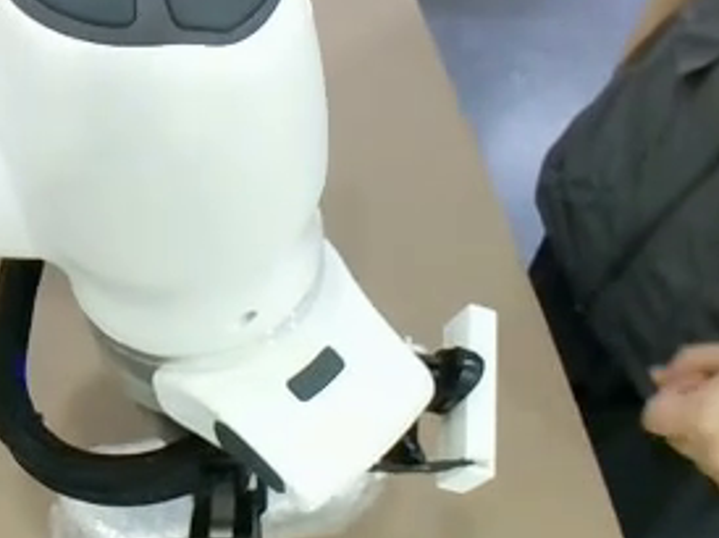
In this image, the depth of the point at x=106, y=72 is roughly 8.6in.
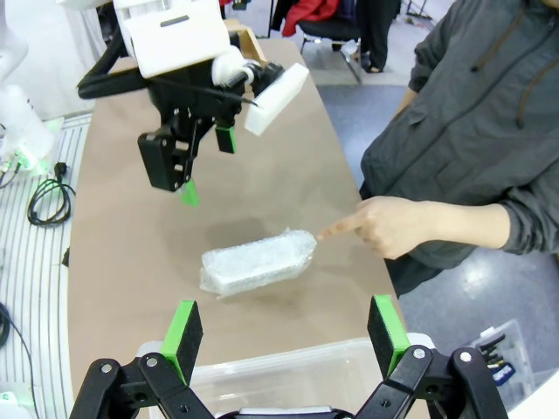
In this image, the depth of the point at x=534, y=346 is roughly 53.3in.
